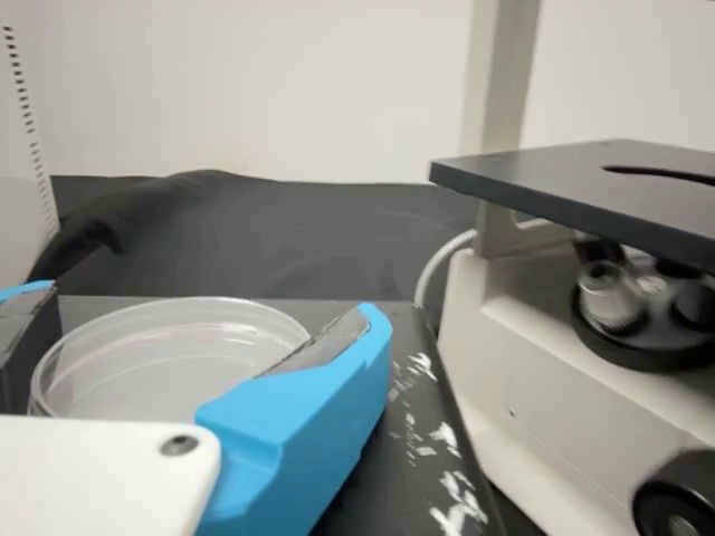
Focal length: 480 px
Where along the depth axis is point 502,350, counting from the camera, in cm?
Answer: 30.2 cm
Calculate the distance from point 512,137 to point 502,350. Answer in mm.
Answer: 154 mm
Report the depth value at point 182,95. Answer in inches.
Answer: 41.5 in
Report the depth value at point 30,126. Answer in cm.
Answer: 56.7 cm
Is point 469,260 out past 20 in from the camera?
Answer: nope
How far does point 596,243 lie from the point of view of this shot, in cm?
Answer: 26.0 cm
